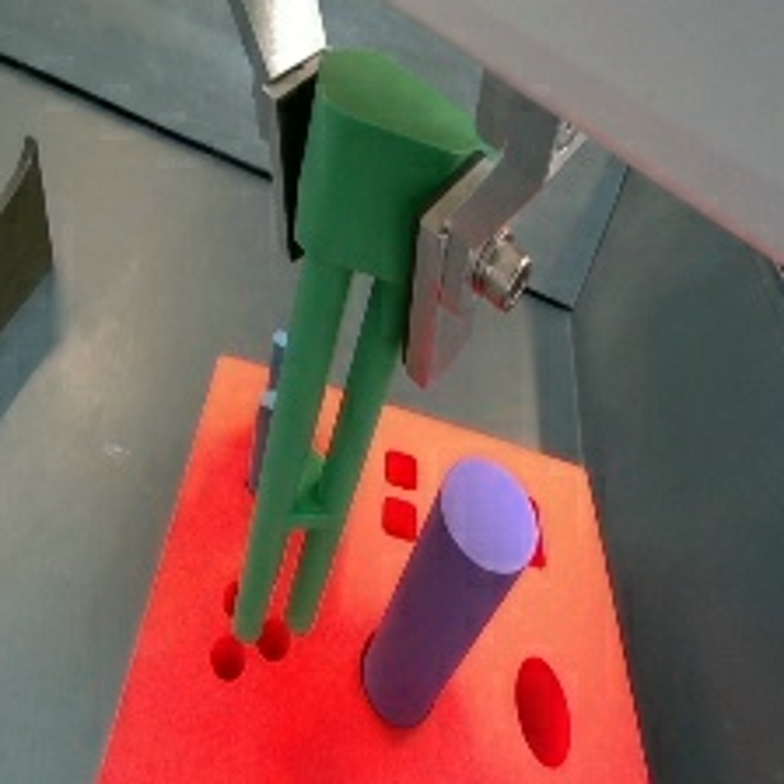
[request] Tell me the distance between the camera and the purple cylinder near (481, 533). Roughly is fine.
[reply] The purple cylinder near (481, 533) lies at roughly 167 mm from the camera.
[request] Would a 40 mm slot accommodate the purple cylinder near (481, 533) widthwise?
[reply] yes
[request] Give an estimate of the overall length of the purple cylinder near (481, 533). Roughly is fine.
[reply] The physical length of the purple cylinder near (481, 533) comes to roughly 98 mm.
